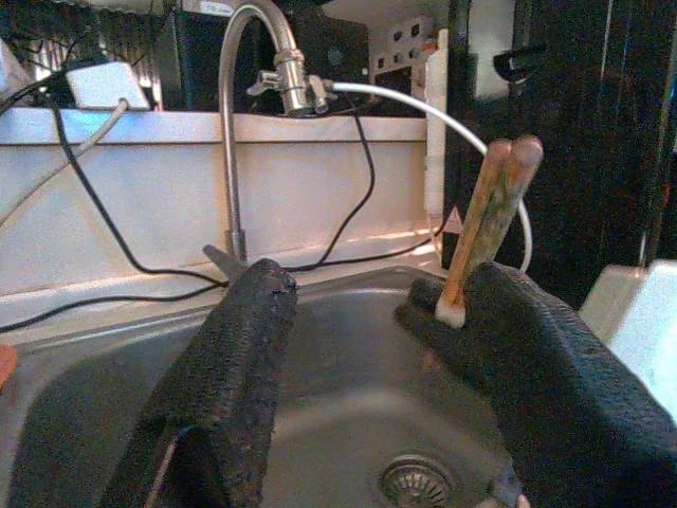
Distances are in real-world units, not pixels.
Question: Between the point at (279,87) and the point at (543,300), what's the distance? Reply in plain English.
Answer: It's about 32.3 cm.

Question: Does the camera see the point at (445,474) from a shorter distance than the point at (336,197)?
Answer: yes

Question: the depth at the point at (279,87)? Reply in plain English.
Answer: 35.2 cm or so.

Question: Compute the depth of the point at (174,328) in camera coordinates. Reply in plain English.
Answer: I'd say 47.6 cm.

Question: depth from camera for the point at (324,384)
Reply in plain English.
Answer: Somewhere near 59.1 cm.

